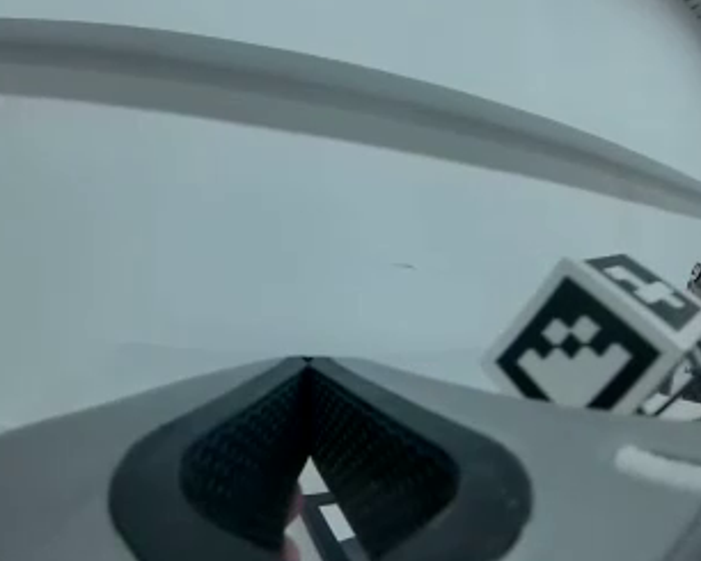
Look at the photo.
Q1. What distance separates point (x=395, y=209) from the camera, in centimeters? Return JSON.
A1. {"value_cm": 95.4}

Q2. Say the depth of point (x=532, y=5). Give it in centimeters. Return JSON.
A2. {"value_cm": 92.3}

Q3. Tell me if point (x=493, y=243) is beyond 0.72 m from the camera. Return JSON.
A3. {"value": true}

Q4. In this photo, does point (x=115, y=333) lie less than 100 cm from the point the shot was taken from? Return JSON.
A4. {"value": true}

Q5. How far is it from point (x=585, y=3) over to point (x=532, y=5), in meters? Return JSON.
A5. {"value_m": 0.428}

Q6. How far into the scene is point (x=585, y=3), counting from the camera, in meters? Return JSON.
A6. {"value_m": 1.045}

